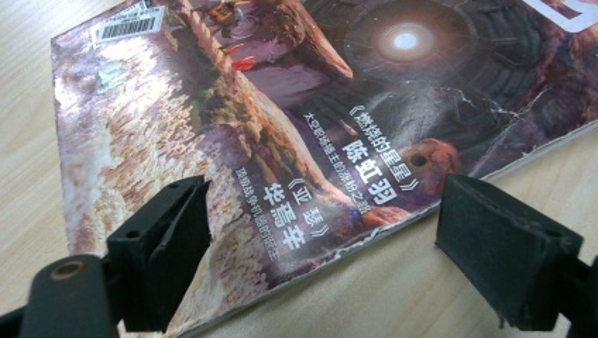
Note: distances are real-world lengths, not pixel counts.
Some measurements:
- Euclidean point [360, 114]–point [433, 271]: 6.2 cm
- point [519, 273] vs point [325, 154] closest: Point [519, 273]
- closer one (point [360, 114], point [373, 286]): Point [373, 286]
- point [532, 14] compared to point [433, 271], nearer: Point [433, 271]
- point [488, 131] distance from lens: 10.7 cm
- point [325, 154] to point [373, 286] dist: 5.0 cm
